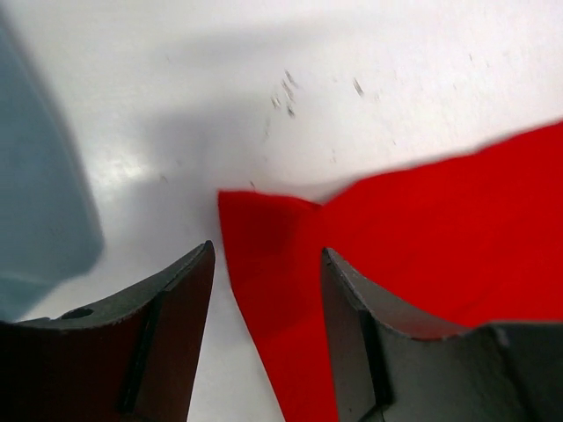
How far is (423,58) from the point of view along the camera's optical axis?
0.22 m

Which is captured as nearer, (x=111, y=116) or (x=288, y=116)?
(x=111, y=116)

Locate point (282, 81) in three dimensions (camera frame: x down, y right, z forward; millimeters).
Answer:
(-77, 2, 199)

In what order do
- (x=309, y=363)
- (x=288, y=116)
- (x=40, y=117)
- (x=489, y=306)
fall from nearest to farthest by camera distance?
(x=40, y=117)
(x=288, y=116)
(x=309, y=363)
(x=489, y=306)

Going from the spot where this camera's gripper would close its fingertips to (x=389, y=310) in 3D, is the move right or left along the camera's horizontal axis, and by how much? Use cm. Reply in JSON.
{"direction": "right", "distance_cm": 3.2}

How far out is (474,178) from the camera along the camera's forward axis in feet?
0.81

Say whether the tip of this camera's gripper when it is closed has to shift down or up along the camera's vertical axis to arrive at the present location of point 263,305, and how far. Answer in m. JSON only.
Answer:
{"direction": "down", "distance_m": 0.040}

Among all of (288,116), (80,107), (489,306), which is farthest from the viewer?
(489,306)

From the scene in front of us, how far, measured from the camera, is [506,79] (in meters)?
0.24

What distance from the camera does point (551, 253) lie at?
27.7 centimetres

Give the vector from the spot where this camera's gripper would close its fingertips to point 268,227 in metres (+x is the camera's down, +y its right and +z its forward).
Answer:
(-0.009, -0.001, 0.059)

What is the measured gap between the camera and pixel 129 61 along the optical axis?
0.575 ft

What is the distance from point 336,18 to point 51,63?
15.6 cm

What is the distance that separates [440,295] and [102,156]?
241 mm

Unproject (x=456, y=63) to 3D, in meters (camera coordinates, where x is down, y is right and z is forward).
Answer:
(-0.102, 0.119, 0.231)

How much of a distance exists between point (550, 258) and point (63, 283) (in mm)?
349

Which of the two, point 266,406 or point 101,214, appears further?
point 266,406

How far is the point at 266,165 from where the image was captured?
204mm

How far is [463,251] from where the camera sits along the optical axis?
25.4cm

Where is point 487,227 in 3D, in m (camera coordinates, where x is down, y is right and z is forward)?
(0.011, 0.156, 0.256)

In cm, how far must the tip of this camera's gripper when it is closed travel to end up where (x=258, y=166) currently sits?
7.0

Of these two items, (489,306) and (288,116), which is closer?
(288,116)

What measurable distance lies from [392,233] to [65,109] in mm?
206

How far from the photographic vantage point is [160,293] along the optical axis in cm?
9.1

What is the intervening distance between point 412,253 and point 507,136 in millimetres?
115

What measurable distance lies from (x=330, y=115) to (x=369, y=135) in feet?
0.10

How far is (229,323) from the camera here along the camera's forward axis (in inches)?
8.34
